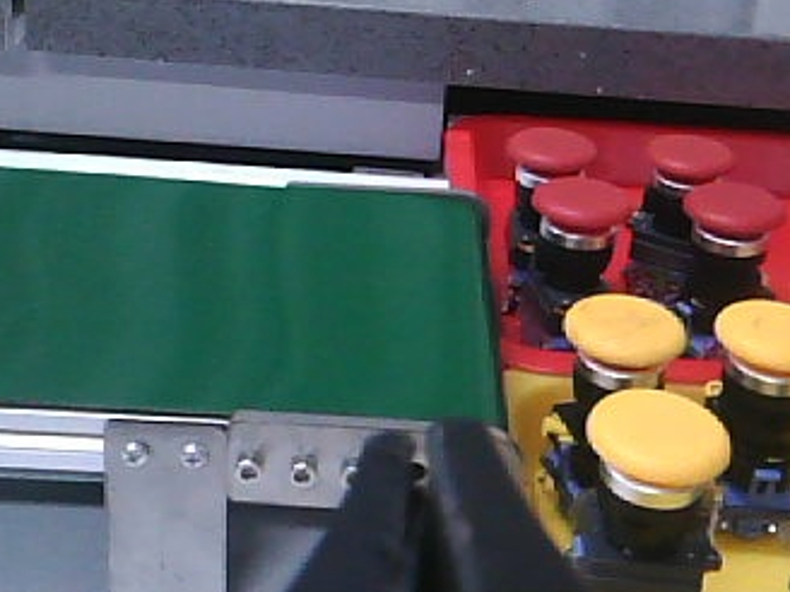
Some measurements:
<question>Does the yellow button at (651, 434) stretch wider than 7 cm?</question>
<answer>no</answer>
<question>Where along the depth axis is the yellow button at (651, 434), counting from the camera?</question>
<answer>roughly 31.7 cm</answer>
